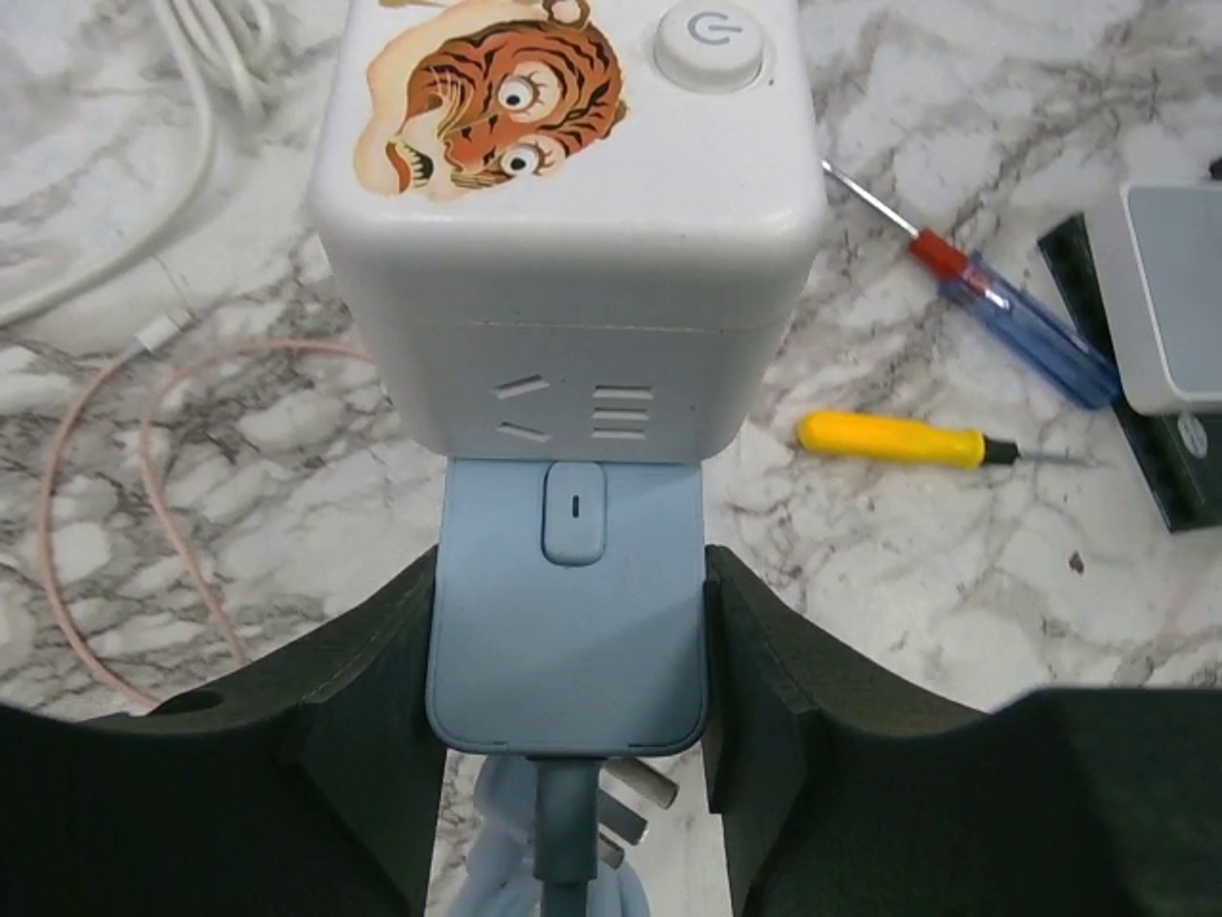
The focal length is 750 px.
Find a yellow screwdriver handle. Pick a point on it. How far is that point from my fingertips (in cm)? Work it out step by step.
Where the fingertips would meet: at (583, 562), depth: about 14.9 cm
Yellow screwdriver handle: at (825, 430), depth: about 32.0 cm
Forward = object depth - fingertip depth = 32.0 - 14.9 = 17.1 cm
Right of the fingertips: about 9.6 cm
Down from the fingertips: about -3.5 cm
Straight-line distance = sqrt(forward^2 + right^2 + down^2) = sqrt(17.1^2 + 9.6^2 + (-3.5)^2) = 19.9 cm
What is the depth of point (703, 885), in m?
0.29
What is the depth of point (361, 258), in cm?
7.8
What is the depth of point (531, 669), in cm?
11.8
